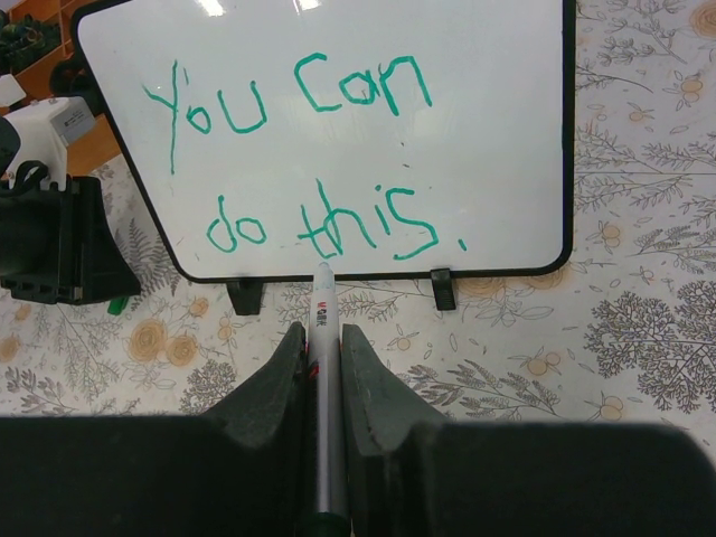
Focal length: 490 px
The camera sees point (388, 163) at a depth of 29.8cm.
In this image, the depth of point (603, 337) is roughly 31.3cm.
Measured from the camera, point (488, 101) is 26.3cm away.
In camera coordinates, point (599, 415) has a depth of 29.6cm.
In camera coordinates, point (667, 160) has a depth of 34.6cm.
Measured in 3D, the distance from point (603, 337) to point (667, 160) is 13.6cm.
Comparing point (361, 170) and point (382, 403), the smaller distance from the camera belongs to point (382, 403).
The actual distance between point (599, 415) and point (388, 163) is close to 19.8cm.
